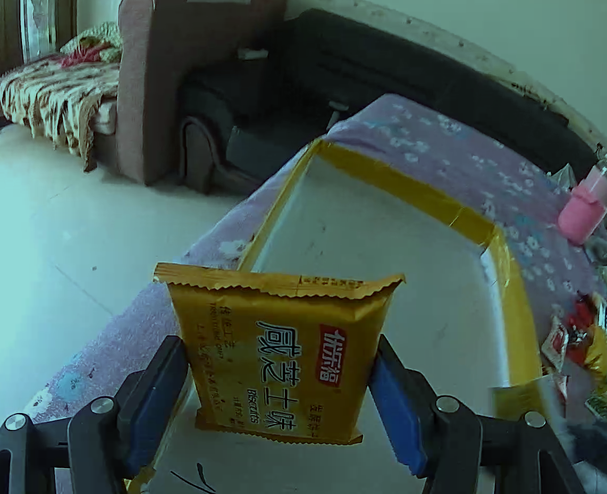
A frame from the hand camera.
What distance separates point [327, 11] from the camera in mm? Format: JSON {"answer_mm": 1438}
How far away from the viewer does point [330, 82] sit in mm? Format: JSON {"answer_mm": 1423}
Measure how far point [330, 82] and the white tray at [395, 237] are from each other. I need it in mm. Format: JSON {"answer_mm": 1380}
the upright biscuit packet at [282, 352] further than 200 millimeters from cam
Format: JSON {"answer": false}
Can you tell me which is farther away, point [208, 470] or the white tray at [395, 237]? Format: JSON {"answer": "white tray at [395, 237]"}
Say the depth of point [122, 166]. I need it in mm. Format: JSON {"answer_mm": 1298}
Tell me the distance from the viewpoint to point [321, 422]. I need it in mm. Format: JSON {"answer_mm": 107}
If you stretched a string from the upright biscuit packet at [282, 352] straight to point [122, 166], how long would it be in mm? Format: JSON {"answer_mm": 1518}
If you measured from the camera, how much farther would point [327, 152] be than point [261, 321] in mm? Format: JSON {"answer_mm": 208}
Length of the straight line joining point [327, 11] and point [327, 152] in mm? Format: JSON {"answer_mm": 1663}
